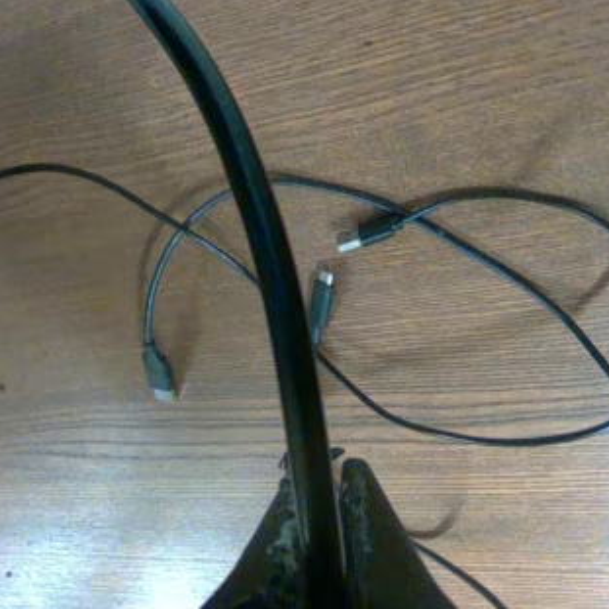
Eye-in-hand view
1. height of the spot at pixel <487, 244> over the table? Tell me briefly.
The spot at pixel <487, 244> is 0 millimetres above the table.
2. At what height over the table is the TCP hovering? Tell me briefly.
The fingertips are 235 millimetres off the table.
